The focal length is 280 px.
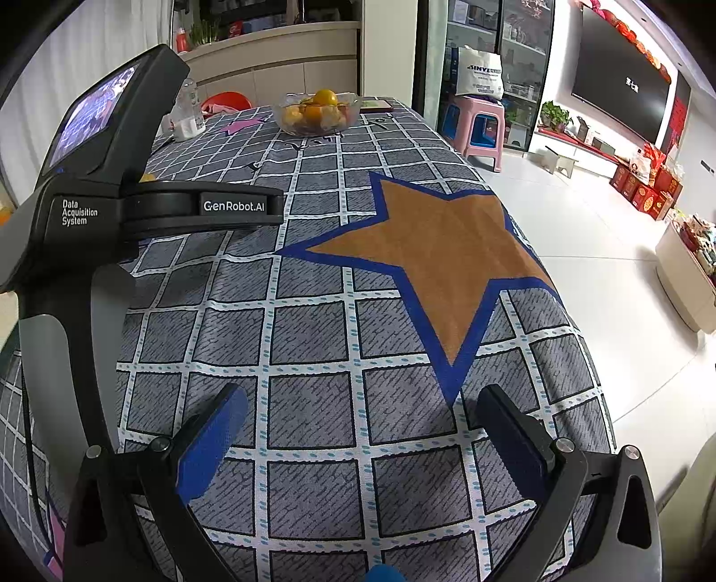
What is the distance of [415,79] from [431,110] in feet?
0.668

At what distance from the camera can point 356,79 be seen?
1.129 metres

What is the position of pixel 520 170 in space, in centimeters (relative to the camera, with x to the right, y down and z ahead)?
(111.7, -95.4, 153.9)

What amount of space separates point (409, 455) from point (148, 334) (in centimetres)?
15.5

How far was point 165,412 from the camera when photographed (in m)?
0.103

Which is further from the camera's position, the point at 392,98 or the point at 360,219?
the point at 392,98

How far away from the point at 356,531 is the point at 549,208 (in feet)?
5.661

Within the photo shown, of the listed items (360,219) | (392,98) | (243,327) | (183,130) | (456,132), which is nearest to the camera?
(243,327)

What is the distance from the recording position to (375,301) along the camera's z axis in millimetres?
144

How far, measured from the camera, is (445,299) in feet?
0.466

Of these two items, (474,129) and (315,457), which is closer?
(315,457)

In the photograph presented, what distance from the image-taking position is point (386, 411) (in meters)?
0.109

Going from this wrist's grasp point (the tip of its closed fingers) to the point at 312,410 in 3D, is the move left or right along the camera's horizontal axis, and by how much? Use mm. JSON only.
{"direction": "left", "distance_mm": 22}

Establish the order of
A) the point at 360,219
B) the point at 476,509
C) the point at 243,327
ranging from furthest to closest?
the point at 360,219
the point at 243,327
the point at 476,509

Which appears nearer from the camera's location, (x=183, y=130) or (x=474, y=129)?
(x=183, y=130)

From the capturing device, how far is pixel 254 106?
1164mm

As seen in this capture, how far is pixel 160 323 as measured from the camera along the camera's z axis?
0.134m

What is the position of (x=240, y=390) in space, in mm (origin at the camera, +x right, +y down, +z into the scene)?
(-51, 36, 106)

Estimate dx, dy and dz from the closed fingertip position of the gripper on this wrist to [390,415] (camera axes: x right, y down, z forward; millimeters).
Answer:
(11, 9, -21)

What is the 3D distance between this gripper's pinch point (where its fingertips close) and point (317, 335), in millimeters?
32

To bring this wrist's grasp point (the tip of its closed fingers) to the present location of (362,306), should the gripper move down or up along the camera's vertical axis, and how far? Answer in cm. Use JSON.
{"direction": "up", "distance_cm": 3.6}

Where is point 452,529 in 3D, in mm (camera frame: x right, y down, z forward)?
(35, 85, 76)

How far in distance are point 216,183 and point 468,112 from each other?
64.74 inches

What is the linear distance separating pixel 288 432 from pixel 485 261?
0.466 feet

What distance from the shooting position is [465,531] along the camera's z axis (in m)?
0.075

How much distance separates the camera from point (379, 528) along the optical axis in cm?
7.9

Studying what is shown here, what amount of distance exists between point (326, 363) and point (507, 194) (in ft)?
5.188
